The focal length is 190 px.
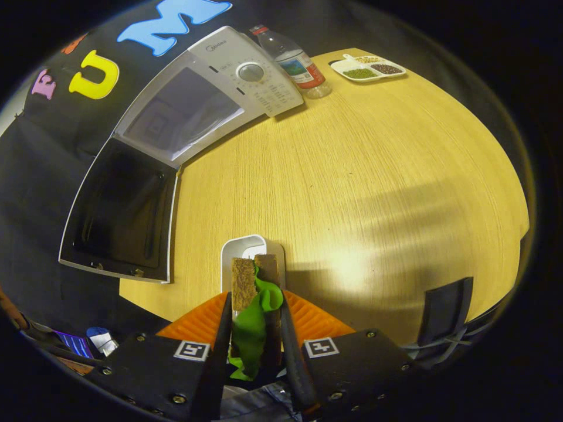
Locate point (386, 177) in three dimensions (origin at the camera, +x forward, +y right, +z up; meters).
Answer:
(0.204, 0.127, 0.047)

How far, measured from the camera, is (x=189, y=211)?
407mm

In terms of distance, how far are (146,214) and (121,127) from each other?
0.241m

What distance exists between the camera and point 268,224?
276mm

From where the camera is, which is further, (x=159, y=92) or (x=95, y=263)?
(x=159, y=92)

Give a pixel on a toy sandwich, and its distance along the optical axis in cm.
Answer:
[253, 304], 10.5 cm

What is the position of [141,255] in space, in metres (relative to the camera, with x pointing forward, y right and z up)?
(0.292, -0.270, -0.100)

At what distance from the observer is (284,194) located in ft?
0.912

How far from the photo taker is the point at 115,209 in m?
0.270

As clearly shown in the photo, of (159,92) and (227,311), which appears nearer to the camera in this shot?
(227,311)

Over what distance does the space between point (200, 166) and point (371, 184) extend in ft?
1.348

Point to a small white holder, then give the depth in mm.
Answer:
[244,246], 253 mm

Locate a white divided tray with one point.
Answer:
(368, 68)

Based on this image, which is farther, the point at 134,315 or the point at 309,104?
the point at 134,315

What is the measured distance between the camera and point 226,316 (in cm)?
9.6

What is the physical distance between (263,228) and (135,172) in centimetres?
33.8

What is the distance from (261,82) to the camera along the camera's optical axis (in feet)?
0.834

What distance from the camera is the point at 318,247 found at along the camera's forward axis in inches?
8.76

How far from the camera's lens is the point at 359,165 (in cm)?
22.9

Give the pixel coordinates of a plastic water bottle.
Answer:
[295, 61]

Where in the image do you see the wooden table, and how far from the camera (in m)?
(353, 176), 0.228 m

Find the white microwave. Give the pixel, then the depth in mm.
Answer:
[224,87], 274 mm

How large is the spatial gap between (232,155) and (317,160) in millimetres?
210
